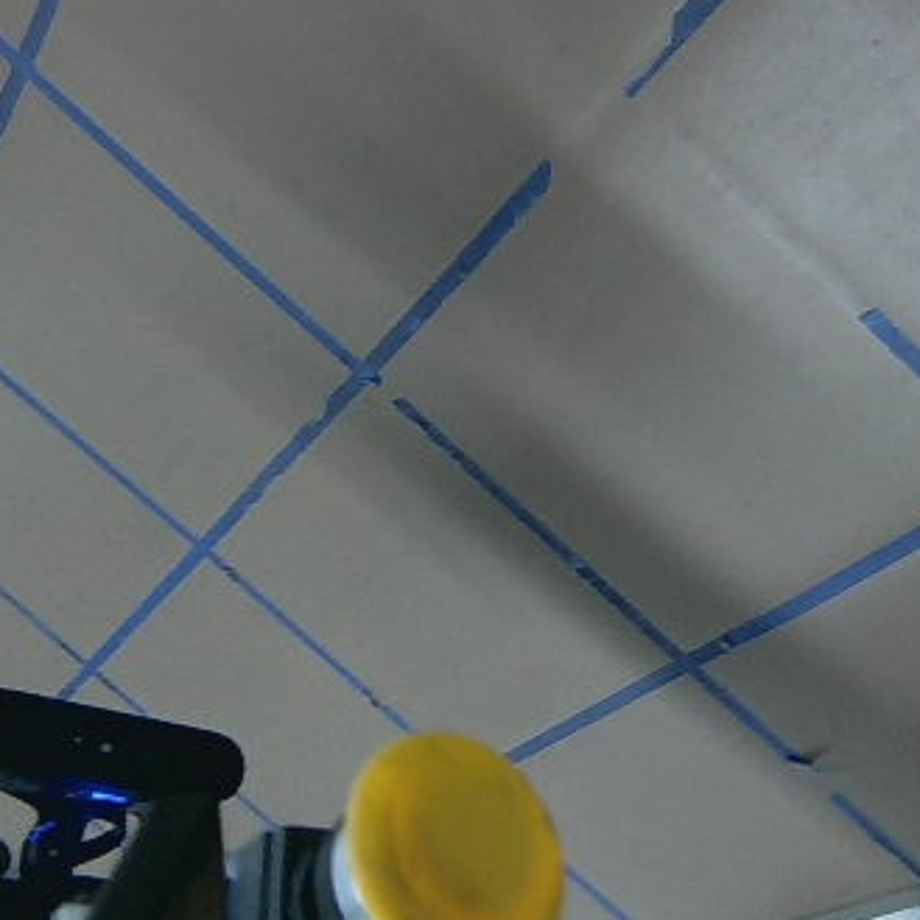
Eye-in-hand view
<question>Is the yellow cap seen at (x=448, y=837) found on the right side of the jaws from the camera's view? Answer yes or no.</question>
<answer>no</answer>
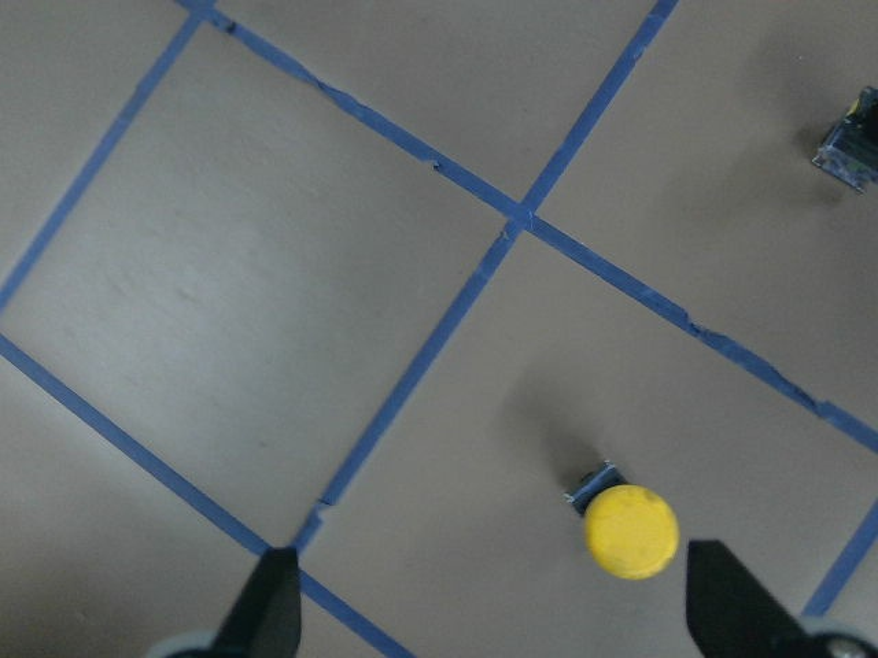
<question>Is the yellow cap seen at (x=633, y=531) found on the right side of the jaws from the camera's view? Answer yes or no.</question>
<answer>yes</answer>
